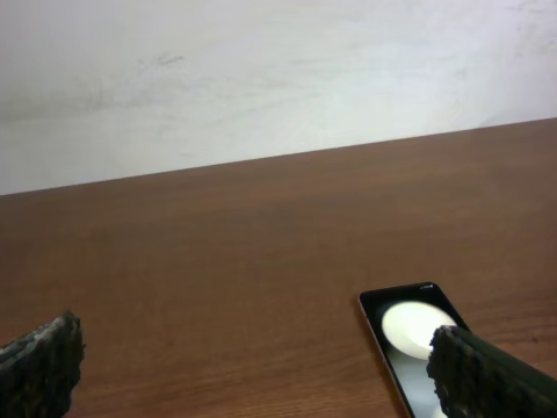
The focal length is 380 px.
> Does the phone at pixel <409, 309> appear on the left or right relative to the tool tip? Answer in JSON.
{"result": "right"}
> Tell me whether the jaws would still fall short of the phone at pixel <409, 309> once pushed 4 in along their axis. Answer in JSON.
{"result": true}
